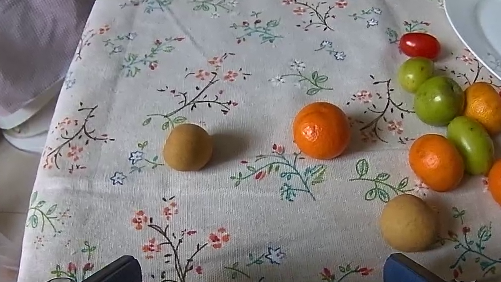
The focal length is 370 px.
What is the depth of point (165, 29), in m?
0.287
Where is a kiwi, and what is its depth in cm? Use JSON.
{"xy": [408, 221], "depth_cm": 16.6}
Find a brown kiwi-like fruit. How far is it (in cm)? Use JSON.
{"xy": [188, 144], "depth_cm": 19.7}
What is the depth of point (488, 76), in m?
0.245
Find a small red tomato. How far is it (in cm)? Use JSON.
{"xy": [416, 45], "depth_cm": 24.4}
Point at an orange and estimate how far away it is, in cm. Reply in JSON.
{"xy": [436, 160], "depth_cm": 17.9}
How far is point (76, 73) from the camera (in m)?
0.263
